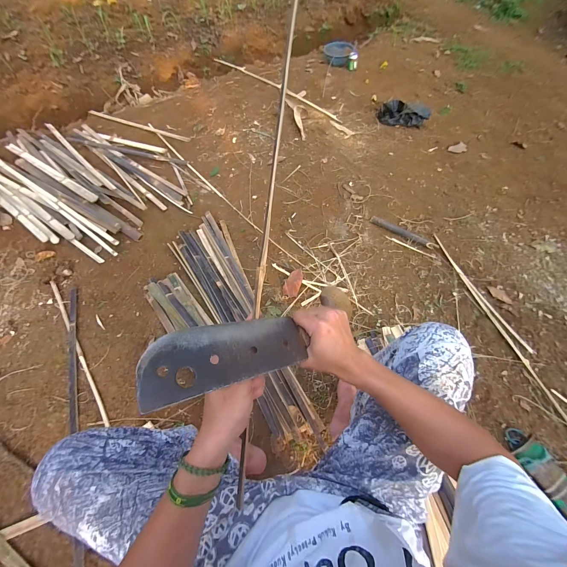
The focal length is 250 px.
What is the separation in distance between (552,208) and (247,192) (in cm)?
156.8

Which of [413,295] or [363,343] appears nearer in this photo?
[363,343]

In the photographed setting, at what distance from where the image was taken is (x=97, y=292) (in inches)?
41.02

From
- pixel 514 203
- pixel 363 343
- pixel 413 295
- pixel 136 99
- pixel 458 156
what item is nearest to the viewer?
pixel 363 343

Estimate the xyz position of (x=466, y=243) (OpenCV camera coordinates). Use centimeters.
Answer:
(85.7, -18.9, 119.3)

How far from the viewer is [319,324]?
1.141 ft

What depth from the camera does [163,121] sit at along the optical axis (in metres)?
1.59

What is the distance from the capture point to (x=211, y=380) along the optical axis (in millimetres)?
260

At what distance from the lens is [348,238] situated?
1.20 metres

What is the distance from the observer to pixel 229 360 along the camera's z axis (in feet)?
0.93

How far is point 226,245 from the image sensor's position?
113.1 cm

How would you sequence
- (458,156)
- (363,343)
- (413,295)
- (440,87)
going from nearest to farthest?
1. (363,343)
2. (413,295)
3. (458,156)
4. (440,87)

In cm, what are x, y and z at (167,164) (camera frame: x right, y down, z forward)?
(-64.9, -66.3, 141.8)

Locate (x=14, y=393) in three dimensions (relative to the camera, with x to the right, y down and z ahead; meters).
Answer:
(-0.888, 0.361, 0.839)

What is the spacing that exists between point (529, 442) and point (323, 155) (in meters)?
1.50

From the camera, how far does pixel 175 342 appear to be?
0.26m

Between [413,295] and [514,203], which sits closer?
[413,295]

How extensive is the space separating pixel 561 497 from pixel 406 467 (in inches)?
27.08

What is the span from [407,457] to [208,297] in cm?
79.6

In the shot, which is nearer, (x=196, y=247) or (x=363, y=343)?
(x=363, y=343)

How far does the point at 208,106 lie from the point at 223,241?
114.3 cm

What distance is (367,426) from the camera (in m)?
0.47

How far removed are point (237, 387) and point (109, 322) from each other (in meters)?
0.91
